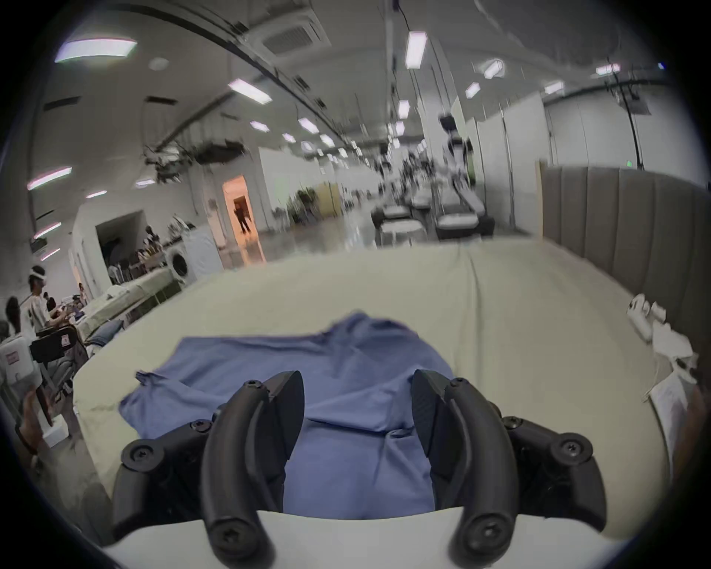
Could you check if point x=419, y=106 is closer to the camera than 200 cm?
no

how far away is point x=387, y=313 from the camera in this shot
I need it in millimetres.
It's roughly 461 mm from the lens.

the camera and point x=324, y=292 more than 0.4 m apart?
yes

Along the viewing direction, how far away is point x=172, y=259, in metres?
Maybe 2.165 m.

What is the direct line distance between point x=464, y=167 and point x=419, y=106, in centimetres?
462.1 cm

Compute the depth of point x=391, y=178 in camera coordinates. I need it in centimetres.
337.6 cm.

